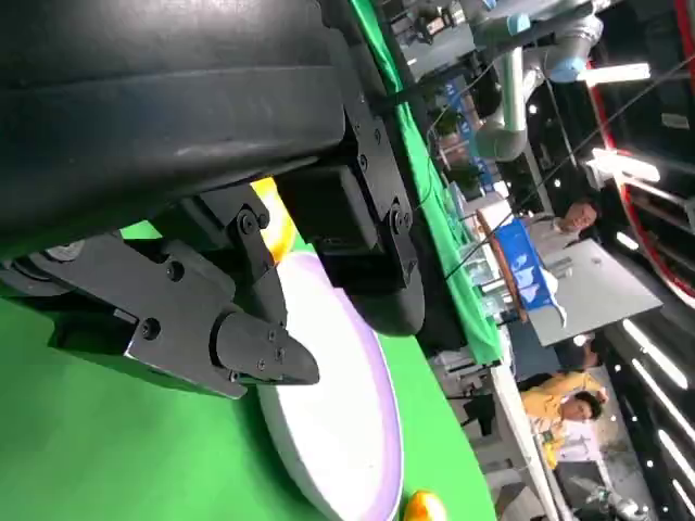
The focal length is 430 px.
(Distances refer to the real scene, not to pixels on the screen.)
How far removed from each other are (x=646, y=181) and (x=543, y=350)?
4.706m

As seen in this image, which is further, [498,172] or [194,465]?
[498,172]

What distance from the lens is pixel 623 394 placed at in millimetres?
5125

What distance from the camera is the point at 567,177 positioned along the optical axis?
18.937ft

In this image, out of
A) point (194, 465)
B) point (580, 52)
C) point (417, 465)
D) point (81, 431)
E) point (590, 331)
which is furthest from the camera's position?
point (580, 52)

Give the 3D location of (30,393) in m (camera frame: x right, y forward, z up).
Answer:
(-0.101, 0.132, -0.041)

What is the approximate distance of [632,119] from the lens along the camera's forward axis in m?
5.285

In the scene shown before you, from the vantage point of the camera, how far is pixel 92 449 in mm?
143

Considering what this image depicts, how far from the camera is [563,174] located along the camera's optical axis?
18.963 ft

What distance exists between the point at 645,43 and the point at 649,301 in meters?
4.745

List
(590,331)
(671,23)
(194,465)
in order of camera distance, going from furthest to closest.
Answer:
(671,23)
(590,331)
(194,465)

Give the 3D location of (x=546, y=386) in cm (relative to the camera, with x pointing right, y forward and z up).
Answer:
(136.6, 300.5, -88.7)

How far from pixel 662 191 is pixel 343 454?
602.7 centimetres

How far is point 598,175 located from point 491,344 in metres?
5.598

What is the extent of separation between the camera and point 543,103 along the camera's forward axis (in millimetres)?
5658

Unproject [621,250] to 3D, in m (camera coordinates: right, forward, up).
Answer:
(3.590, 5.676, 0.160)

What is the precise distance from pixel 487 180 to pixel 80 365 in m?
6.432

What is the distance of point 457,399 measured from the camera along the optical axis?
319.1 cm

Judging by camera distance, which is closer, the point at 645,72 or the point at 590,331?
the point at 590,331

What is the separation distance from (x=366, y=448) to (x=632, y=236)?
6428mm

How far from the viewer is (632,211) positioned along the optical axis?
5.544m

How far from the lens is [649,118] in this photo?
5012 mm
